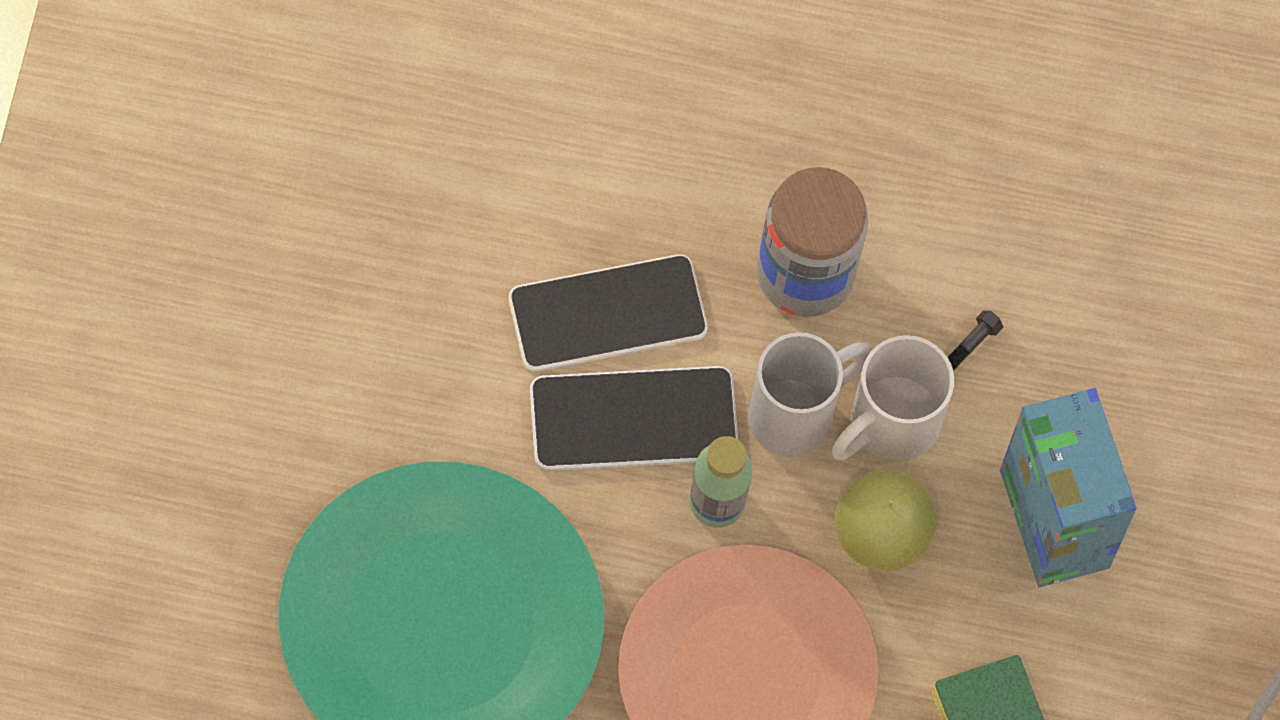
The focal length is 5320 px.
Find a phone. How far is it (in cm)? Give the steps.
Location: (607, 312)
Endpoints: (515, 330), (699, 294)
Size in pixels = sqrt((699 - 515)**2 + (330 - 294)**2) = 187 px
Real size ~ 14.9 cm
Depth = focal length * real size / size in pixels = 5320 * 14.9 / 187 = 423.9 cm
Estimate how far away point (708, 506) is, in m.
4.14
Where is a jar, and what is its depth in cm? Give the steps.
Location: (812, 242)
Endpoints: (763, 229), (860, 253)
Size in pixels = sqrt((860 - 763)**2 + (253 - 229)**2) = 100 px
Real size ~ 7.8 cm
Depth = focal length * real size / size in pixels = 5320 * 7.8 / 100 = 415.0 cm
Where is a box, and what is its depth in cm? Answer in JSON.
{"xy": [1067, 487], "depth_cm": 404.4}
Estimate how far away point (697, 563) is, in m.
4.16
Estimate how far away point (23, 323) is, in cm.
421.2
